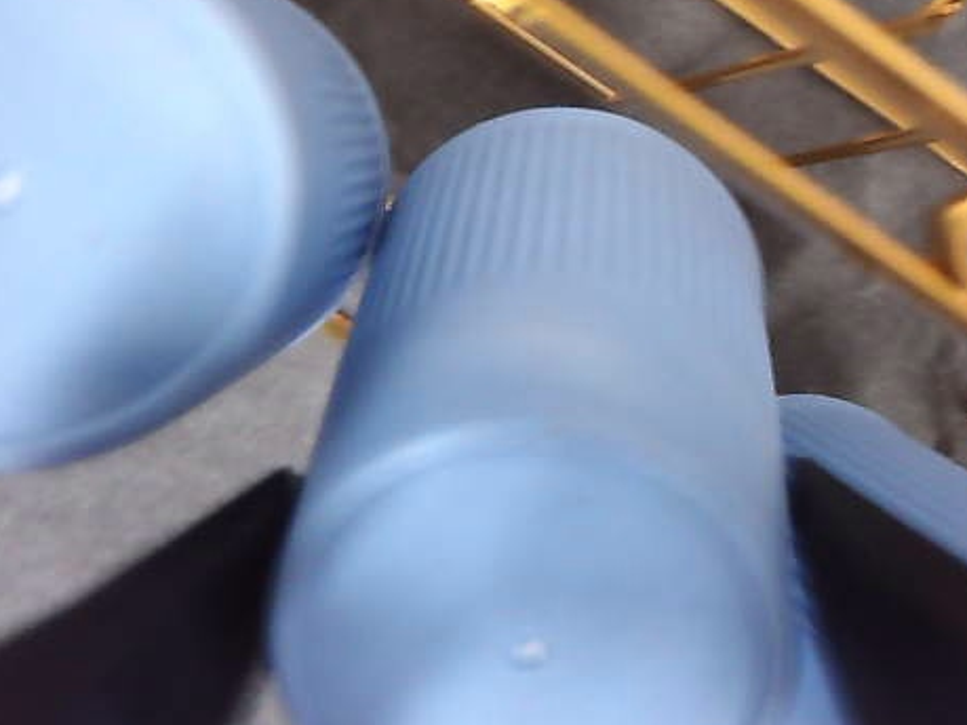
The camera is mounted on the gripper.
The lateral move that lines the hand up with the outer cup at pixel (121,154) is 41mm to the left.
